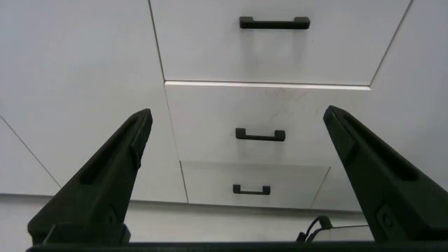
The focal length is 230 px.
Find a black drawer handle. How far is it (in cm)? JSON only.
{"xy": [301, 23], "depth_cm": 32.8}
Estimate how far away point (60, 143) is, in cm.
53.4
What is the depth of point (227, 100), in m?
0.431
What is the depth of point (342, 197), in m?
0.634
